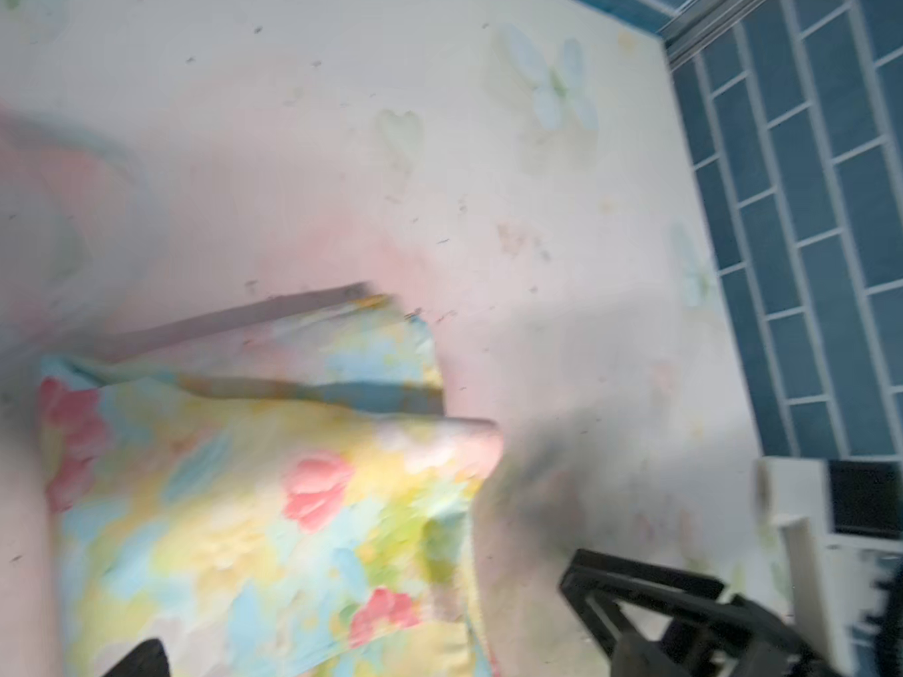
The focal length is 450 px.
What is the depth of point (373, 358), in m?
0.221
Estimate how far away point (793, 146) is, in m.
0.453
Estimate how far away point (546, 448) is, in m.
0.313
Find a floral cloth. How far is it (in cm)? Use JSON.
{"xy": [262, 513], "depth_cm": 16.9}
